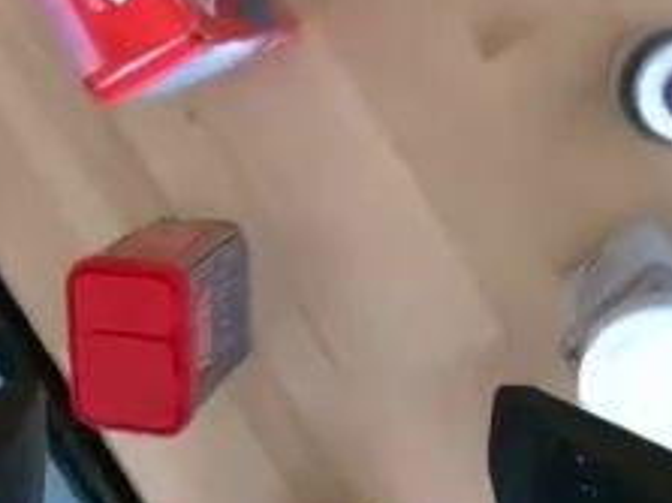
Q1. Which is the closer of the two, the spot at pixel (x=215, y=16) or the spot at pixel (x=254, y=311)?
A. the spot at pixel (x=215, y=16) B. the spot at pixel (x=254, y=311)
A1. A

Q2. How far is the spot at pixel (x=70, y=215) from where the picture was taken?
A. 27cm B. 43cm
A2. B

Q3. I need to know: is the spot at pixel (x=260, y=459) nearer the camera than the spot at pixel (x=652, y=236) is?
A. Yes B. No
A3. B

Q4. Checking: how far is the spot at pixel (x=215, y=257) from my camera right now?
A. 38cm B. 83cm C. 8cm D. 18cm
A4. A

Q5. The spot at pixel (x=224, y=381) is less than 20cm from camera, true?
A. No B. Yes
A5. A

